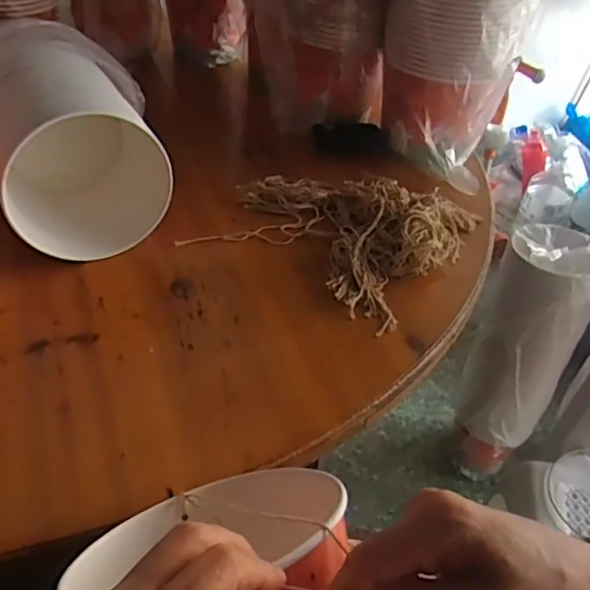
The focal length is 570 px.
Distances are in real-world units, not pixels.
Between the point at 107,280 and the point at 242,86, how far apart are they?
2.091 feet

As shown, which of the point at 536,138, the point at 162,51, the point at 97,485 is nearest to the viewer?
the point at 97,485

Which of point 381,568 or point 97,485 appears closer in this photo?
point 381,568

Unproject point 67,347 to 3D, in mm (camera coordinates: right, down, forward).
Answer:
(-208, 48, 525)

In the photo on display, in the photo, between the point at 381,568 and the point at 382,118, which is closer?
the point at 381,568

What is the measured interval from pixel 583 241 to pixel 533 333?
7.28 inches

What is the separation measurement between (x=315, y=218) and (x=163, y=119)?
0.587 meters

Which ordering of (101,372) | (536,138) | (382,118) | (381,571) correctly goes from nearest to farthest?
(381,571)
(101,372)
(382,118)
(536,138)

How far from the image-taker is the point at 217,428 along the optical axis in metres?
0.473

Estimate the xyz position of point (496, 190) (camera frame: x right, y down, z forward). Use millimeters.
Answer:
(782, -408, 2213)

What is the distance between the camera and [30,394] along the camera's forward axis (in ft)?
1.573

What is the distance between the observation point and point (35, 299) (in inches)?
22.65

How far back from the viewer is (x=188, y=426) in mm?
472

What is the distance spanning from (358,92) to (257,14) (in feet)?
0.612

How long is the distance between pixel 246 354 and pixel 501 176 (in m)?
2.040

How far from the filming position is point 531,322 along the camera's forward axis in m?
1.032

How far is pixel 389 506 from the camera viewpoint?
4.222ft

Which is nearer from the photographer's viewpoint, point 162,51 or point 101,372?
point 101,372

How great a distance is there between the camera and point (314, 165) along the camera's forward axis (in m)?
0.910

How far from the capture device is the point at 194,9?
3.452 ft

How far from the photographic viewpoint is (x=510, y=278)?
3.414 feet

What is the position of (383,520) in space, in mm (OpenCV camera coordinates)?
(189, 482, 1229)

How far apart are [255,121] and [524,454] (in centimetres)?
100.4
